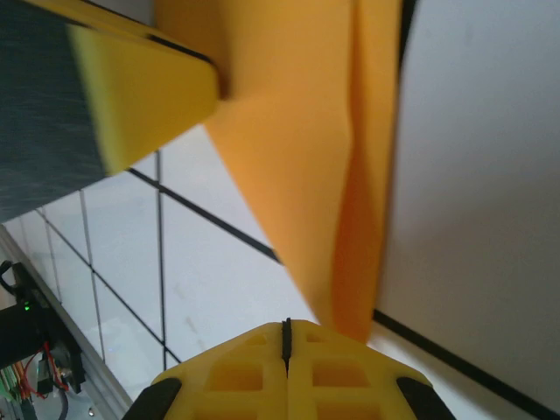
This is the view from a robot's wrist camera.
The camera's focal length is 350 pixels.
depth to the spot at column 35, row 318 ... 0.39m
estimated depth of the spot at column 241, row 181 ... 0.12m
range to the spot at column 395, row 294 ... 0.09m
distance camera to the spot at column 163, row 277 ... 0.18m
